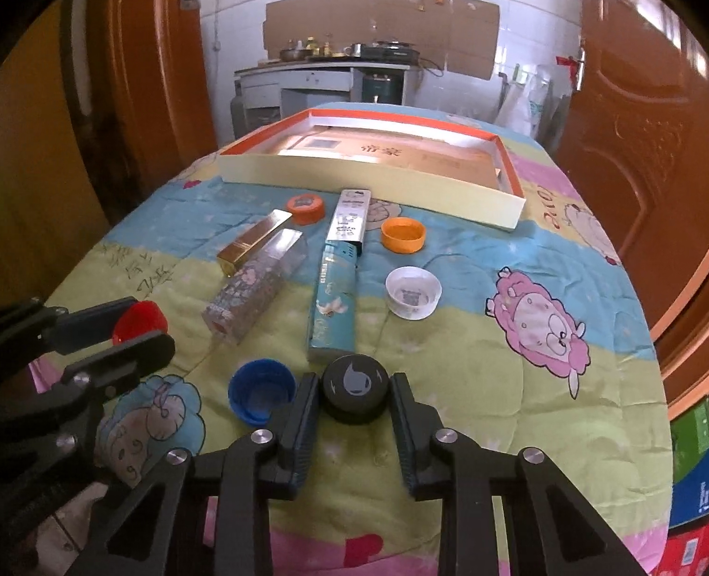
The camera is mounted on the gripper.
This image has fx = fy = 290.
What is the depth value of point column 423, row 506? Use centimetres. Approx. 9 centimetres
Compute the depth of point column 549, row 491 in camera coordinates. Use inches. Approx. 2 inches
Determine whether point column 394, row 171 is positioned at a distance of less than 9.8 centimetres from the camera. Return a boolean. False
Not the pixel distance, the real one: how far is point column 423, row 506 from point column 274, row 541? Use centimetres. Approx. 6 centimetres
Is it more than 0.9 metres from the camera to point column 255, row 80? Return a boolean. True
